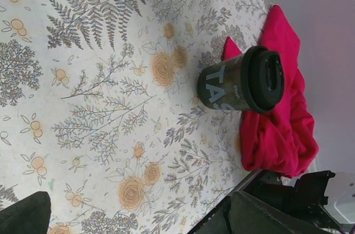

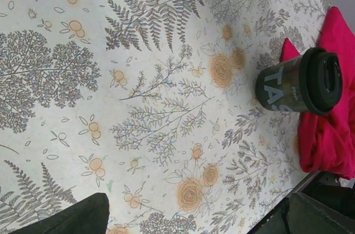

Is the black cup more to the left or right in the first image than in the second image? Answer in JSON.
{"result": "left"}
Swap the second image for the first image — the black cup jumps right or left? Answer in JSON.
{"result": "left"}
